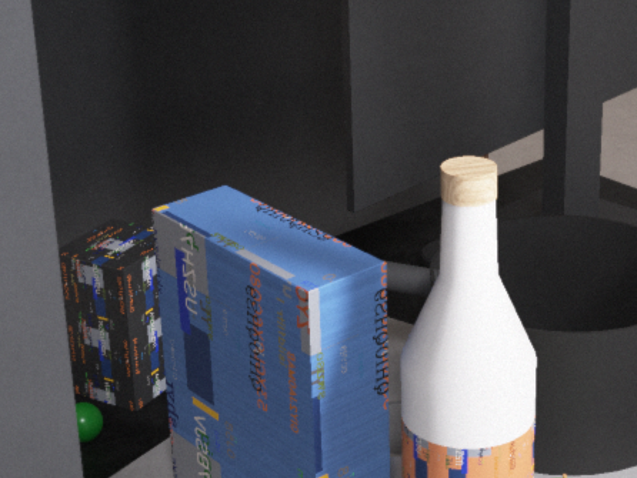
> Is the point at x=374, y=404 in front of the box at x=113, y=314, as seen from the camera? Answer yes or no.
Yes.
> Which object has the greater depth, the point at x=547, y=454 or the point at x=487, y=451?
point at x=547, y=454
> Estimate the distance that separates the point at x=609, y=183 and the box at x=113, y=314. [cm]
61.9
